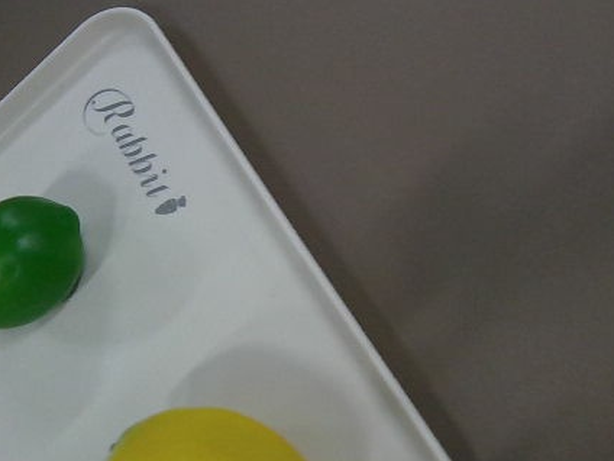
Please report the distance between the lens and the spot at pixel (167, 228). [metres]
0.313

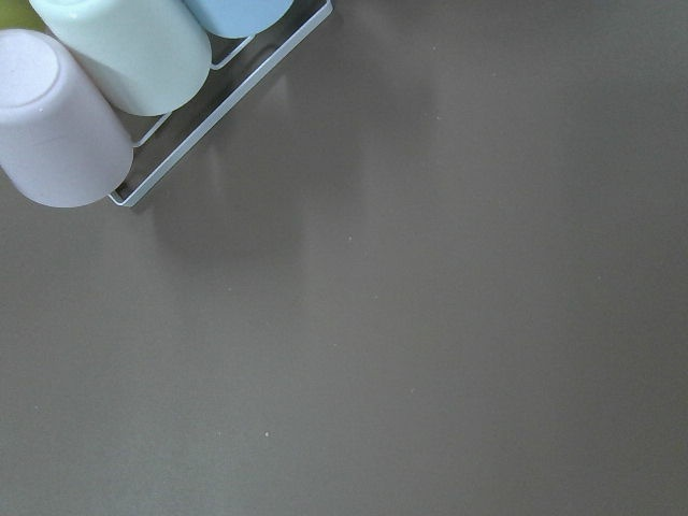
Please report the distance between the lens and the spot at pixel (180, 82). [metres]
0.298

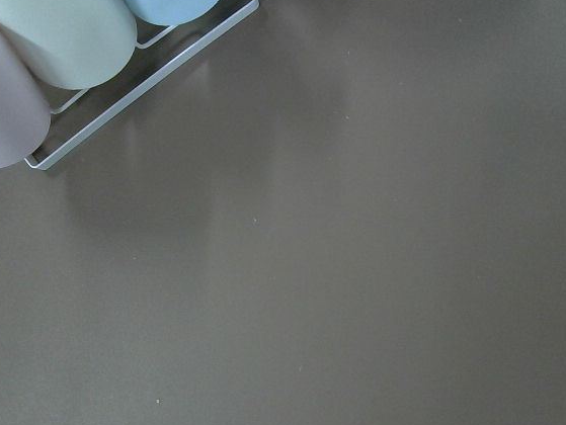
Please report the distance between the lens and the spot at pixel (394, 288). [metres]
0.372

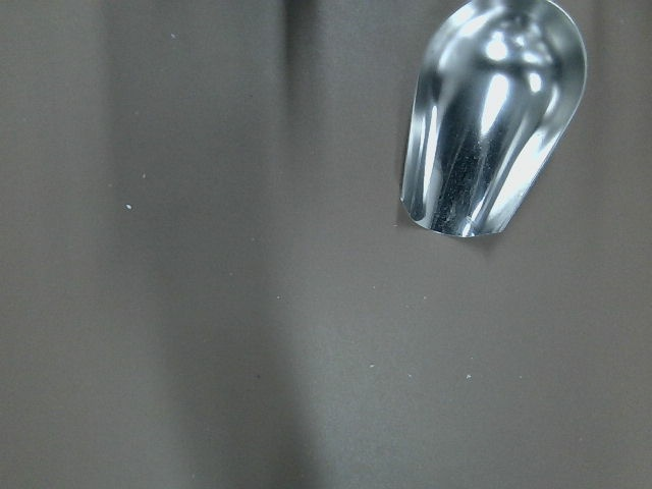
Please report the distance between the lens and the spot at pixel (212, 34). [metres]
0.313

